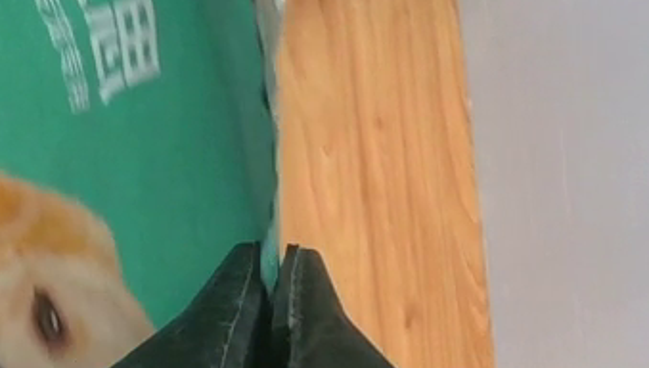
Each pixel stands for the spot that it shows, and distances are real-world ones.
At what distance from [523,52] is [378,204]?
0.520 feet

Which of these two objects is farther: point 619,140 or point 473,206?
point 473,206

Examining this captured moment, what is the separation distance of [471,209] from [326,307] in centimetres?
57.5

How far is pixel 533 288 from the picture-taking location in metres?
0.649

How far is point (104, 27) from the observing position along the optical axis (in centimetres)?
17.0

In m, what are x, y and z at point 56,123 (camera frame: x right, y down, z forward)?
(-0.060, -0.013, 0.181)

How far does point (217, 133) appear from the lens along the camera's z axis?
0.158 meters

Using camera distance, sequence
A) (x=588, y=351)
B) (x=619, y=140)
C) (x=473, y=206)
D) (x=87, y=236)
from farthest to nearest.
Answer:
(x=473, y=206) > (x=588, y=351) > (x=619, y=140) > (x=87, y=236)

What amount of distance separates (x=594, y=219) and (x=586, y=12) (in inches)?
5.77

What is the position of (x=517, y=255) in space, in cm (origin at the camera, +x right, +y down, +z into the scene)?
(15.2, 5.7, 65.5)

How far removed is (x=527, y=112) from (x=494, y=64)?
4.7 centimetres

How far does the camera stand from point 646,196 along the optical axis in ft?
1.842

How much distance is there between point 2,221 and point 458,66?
0.516 meters

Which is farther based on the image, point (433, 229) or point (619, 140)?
point (433, 229)

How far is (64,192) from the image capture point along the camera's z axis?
0.601 feet

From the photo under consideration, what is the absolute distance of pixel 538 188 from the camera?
2.069 feet

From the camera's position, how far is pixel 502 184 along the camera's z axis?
0.656 m

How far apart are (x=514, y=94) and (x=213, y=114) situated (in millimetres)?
508

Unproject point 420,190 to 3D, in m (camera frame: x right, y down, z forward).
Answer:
(0.074, 0.005, 0.640)

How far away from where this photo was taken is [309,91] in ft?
1.885

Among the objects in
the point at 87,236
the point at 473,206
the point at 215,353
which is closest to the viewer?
the point at 215,353

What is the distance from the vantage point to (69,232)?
18.4 centimetres
